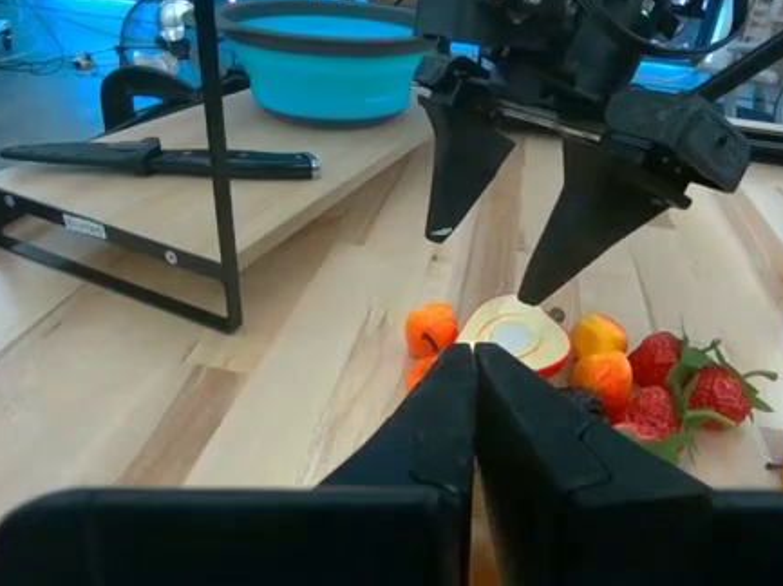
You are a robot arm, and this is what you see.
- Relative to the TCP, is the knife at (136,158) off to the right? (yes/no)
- no
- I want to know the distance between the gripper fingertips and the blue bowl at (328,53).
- 0.392 m
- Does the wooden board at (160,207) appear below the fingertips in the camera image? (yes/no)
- no
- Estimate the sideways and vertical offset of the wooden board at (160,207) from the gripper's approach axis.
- left: 0.177 m, down: 0.033 m
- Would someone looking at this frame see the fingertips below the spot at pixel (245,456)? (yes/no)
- no
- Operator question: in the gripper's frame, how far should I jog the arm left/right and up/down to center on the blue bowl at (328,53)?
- left: 0.087 m, up: 0.056 m
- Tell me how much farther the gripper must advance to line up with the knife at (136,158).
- 0.298 m
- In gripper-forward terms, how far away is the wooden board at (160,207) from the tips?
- 0.257 m
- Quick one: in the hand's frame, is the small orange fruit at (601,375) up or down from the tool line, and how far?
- down: 0.097 m
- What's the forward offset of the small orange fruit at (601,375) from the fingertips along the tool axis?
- 0.164 m
